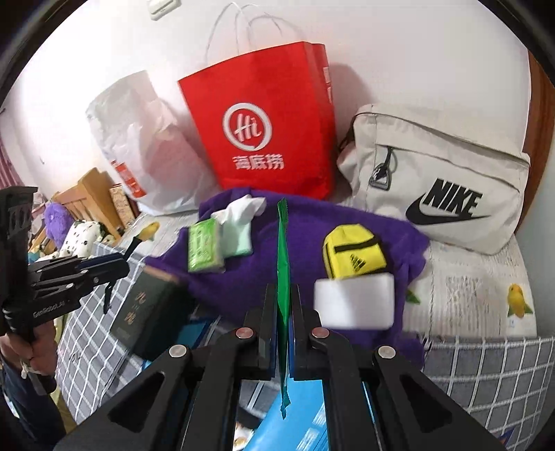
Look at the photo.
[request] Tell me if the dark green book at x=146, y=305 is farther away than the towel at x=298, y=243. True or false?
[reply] false
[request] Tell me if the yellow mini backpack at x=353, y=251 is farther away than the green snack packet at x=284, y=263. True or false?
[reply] true
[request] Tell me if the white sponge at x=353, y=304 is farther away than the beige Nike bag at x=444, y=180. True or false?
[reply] false
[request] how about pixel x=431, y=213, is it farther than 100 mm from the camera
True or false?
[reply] true
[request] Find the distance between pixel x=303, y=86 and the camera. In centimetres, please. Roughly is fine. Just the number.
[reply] 23
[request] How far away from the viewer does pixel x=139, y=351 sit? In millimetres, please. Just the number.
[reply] 184
